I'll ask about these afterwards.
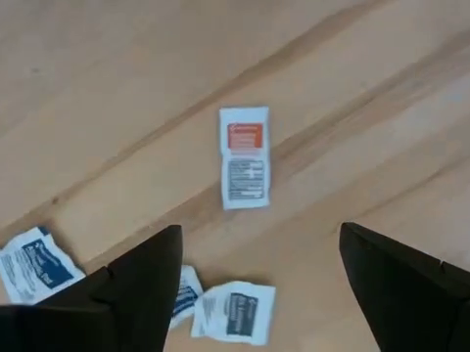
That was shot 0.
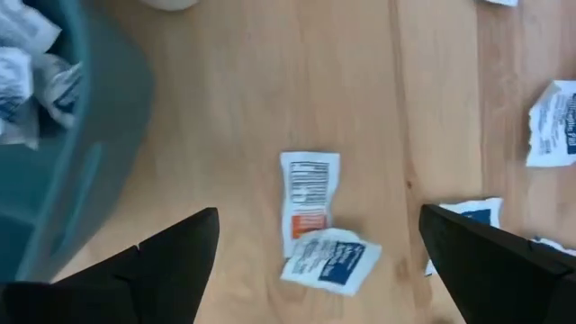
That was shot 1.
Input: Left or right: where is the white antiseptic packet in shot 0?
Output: left
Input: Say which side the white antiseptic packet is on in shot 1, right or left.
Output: right
